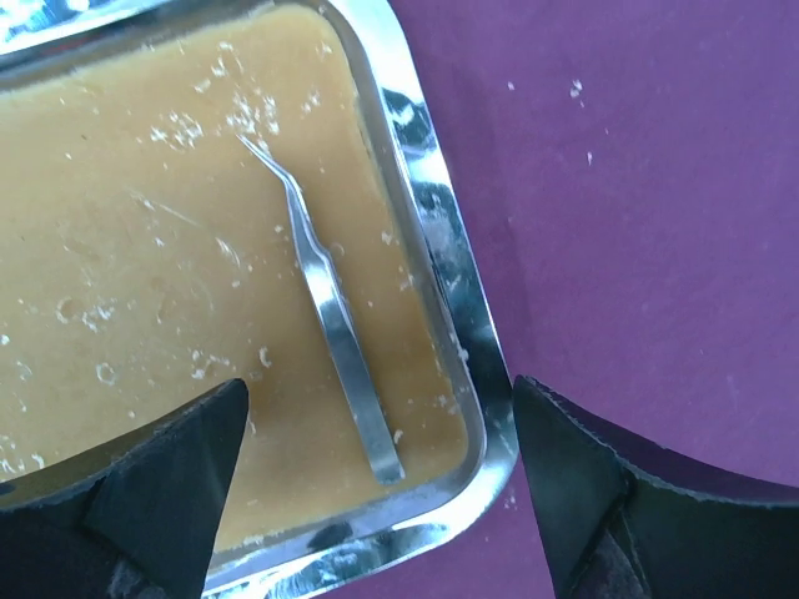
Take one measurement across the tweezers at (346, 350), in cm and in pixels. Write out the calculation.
Physical size ≈ 11.5 cm
Edge pixels: (267, 154), (398, 480)
Apparent size = sqrt((398 - 267)^2 + (480 - 154)^2) = 351 px
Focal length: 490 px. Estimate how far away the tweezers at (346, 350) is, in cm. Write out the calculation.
Distance from the camera = focal length * physical size / apparent size = 490 * 11.5 / 351 = 16.1 cm
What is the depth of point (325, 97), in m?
0.141
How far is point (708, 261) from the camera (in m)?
0.169
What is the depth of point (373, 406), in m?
0.162
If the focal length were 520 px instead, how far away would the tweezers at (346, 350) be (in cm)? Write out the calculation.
Distance from the camera = focal length * physical size / apparent size = 520 * 11.5 / 351 = 17.0 cm
